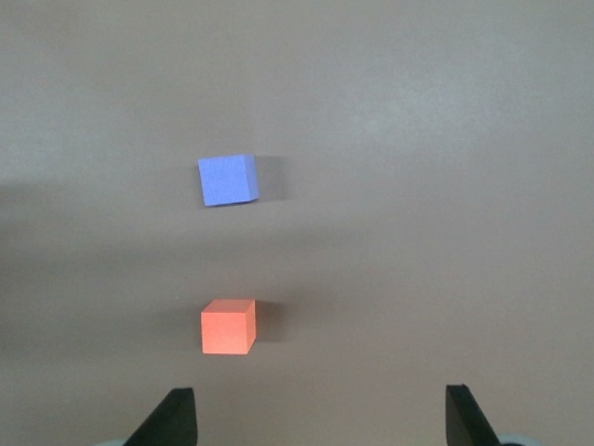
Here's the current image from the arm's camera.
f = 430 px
Query: Which of the blue block seen at (228, 176) or the orange block seen at (228, 319) survives longer if the picture is cropped upward from its bottom?
Options: the blue block | the orange block
Result: the blue block
Query: Is the gripper's horizontal pixel coordinate larger or smaller than the orange block seen at (228, 319)'s, when x is measured from the left edge of the camera image?
Options: larger | smaller
Result: larger
